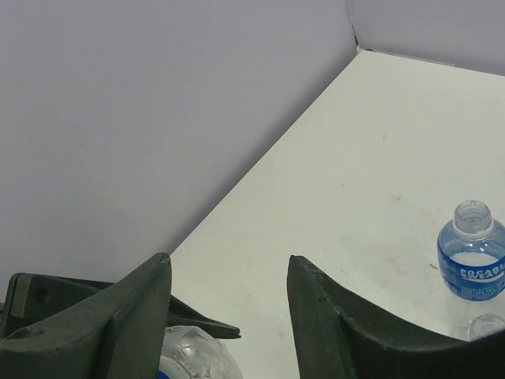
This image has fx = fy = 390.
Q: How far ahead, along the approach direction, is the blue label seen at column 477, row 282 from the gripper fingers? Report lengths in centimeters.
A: 9.7
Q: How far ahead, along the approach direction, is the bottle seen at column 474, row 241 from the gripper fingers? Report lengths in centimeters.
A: 11.2
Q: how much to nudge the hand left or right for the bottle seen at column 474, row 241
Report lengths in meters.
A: 0.212 right
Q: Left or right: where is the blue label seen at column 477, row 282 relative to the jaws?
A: right
